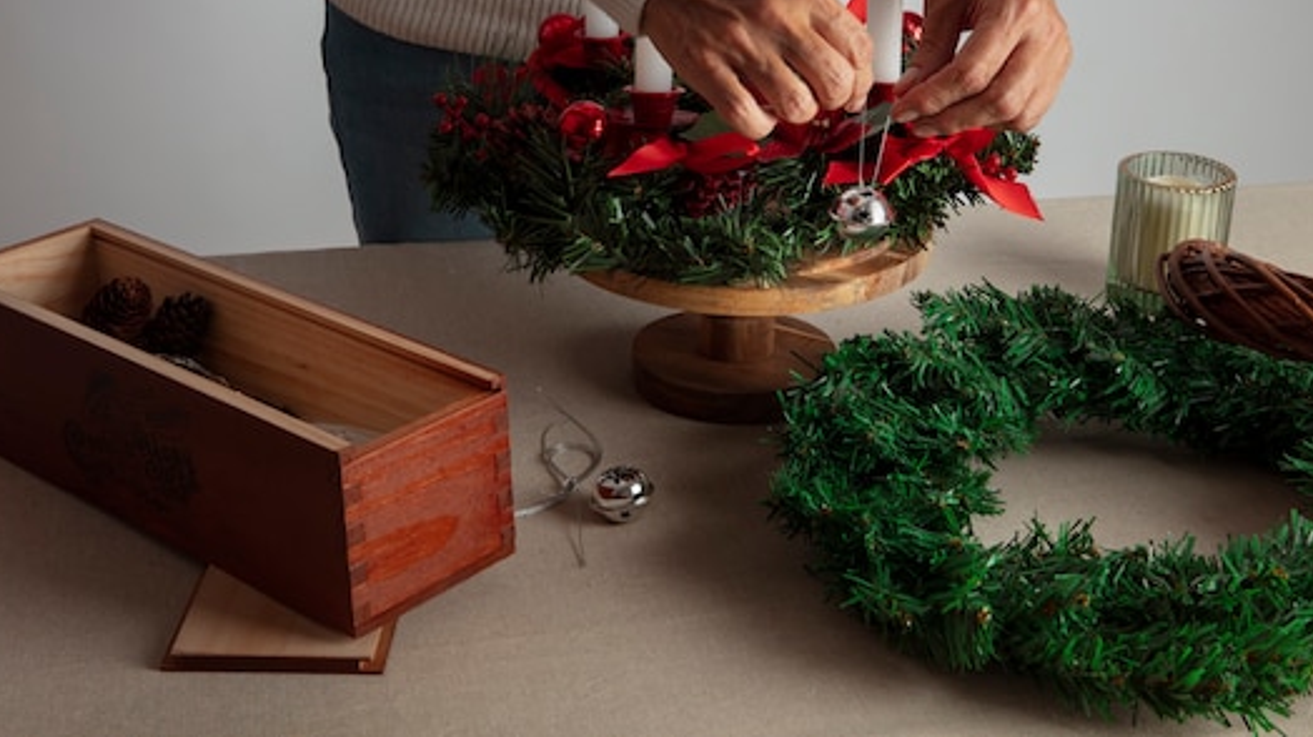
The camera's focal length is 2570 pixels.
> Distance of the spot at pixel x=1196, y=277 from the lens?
1.46 m
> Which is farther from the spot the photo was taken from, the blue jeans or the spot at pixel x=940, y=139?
The blue jeans
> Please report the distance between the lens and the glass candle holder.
1.62 m
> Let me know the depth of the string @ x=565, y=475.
1.42 m
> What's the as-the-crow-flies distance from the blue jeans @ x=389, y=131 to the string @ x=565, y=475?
0.46 m
